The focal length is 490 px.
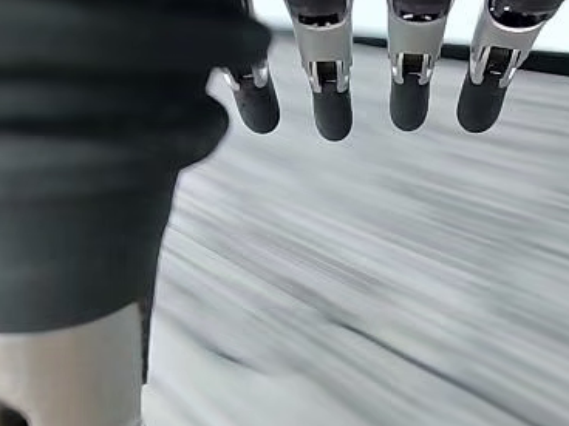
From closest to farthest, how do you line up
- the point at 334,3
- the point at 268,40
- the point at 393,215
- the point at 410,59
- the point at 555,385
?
the point at 268,40 < the point at 334,3 < the point at 410,59 < the point at 555,385 < the point at 393,215

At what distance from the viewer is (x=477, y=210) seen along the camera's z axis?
75.6cm

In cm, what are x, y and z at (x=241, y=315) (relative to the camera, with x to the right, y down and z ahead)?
(-7.3, 18.4, 85.8)

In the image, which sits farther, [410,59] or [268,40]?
[410,59]

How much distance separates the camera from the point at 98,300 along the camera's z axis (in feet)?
0.226

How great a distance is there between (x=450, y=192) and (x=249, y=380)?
0.457m

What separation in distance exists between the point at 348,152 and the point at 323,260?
0.240m

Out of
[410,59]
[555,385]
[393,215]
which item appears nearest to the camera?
[410,59]

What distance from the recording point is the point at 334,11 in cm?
13.4

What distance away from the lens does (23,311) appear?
0.214ft

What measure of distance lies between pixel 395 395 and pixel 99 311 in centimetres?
66.0

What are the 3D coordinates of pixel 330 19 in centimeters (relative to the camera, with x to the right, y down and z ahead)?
(1.3, -5.5, 14.0)

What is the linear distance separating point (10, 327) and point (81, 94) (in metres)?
0.033

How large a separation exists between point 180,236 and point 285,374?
1.390ft

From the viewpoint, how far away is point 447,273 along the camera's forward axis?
28.39 inches

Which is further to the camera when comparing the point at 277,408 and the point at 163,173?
the point at 277,408

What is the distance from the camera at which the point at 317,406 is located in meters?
0.703

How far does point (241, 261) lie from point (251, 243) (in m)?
0.041

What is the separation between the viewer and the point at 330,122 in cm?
19.7

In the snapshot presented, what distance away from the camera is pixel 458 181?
2.632 ft

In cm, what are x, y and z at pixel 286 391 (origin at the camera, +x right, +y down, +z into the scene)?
(0.5, 27.8, 74.0)

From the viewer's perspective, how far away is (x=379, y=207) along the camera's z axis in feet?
2.785
